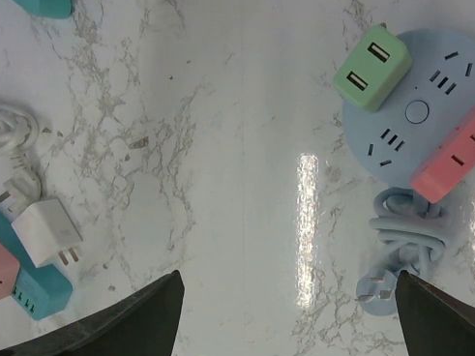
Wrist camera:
> If an ultrasonic sensor beside the lens pinged both, which echo would return first: the white plug @ [44, 228] or the green plug @ [377, 64]?
the green plug
> Suppose the picture is spun 180°: on which side of the white plug @ [44, 228] does the round blue socket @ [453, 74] land, left or right?
left
> If the white plug @ [44, 228] were pushed toward the right edge of the photo, would it get horizontally farther from the round blue socket?
no
> Which vertical line of a 3x3 composition grid lies closer to the green plug @ [377, 64]: left or right?
right
> In top-left-origin pixel coordinates, is the y of the white plug @ [44, 228] minus the y of the green plug @ [377, 64] negative or positive?
positive
> Which side edge of the image is the green plug @ [377, 64] not close to, right or left?
left
